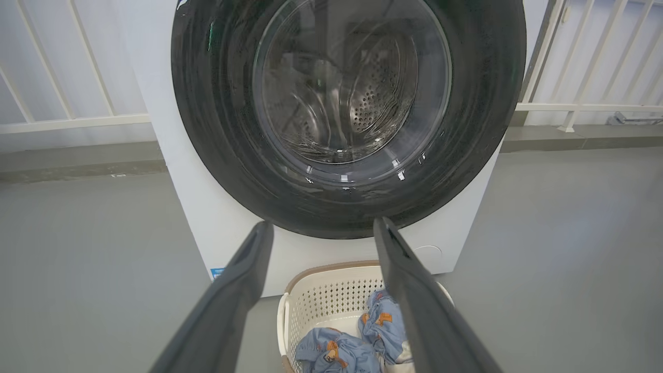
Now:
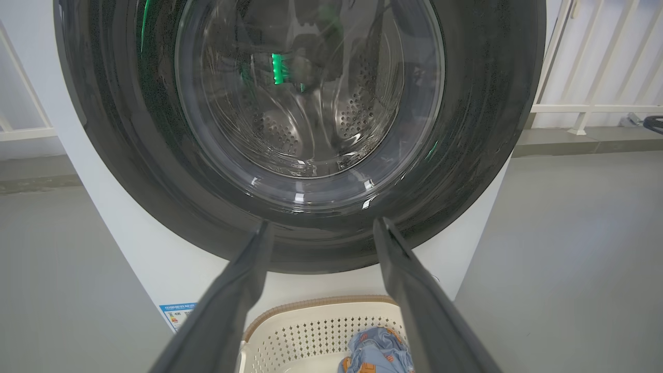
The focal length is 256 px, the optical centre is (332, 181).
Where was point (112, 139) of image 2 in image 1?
[199, 126]
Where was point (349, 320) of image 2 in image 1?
[367, 282]
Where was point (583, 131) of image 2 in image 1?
[571, 129]
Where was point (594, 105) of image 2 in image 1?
[582, 104]
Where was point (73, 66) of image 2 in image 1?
[178, 69]
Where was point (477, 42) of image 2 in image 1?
[476, 58]
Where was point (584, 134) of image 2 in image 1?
[572, 132]
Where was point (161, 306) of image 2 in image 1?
[212, 270]
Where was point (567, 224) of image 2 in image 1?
[553, 210]
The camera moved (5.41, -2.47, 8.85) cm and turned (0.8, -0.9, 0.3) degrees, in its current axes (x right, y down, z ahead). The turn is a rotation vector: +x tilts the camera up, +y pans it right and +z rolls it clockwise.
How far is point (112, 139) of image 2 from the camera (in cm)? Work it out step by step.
In image 1: (199, 126)
Lens distortion: too large to triangulate
Estimated depth ~ 25.7 cm
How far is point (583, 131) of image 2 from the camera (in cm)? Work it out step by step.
In image 1: (571, 129)
Lens distortion: too large to triangulate
Estimated depth ~ 130.7 cm
